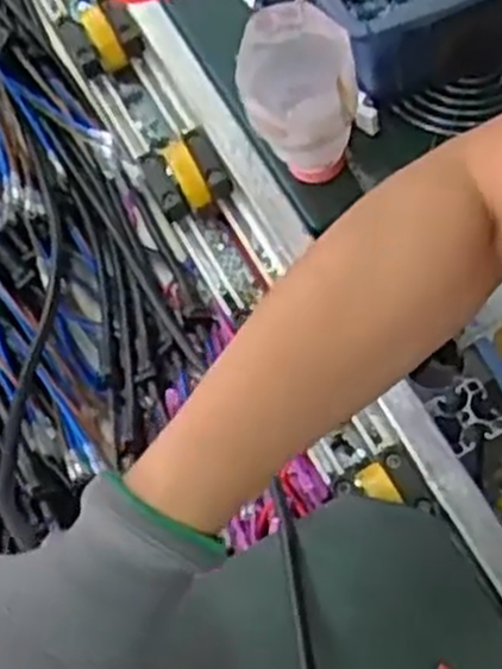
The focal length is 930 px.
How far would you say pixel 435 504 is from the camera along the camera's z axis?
1.800 ft

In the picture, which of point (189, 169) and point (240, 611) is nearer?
point (240, 611)

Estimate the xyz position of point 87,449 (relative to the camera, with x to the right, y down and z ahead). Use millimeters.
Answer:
(-110, 80, 645)

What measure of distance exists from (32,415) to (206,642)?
246mm

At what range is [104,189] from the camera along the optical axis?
0.75 m

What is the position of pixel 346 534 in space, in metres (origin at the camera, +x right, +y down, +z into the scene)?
(0.055, 0.115, 0.524)

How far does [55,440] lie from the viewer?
665 mm

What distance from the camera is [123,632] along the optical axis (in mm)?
310

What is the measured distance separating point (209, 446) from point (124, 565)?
0.05 m

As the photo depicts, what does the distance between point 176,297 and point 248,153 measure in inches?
4.41

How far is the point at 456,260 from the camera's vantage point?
0.37 m

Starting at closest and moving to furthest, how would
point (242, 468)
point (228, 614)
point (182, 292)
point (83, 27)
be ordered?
1. point (242, 468)
2. point (228, 614)
3. point (182, 292)
4. point (83, 27)

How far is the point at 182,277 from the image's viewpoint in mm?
705

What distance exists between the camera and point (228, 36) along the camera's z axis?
712 millimetres

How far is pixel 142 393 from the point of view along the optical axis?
0.67 meters

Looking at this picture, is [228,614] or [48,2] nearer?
[228,614]

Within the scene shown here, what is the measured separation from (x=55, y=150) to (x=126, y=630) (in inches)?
20.52

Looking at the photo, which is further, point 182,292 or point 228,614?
point 182,292

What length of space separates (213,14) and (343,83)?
8.11 inches

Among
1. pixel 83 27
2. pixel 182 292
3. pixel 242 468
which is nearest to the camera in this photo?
pixel 242 468

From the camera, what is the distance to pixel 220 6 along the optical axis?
0.71m

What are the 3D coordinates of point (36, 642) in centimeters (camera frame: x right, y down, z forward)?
(-7.0, 10.1, 30.4)

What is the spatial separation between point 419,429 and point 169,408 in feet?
0.63
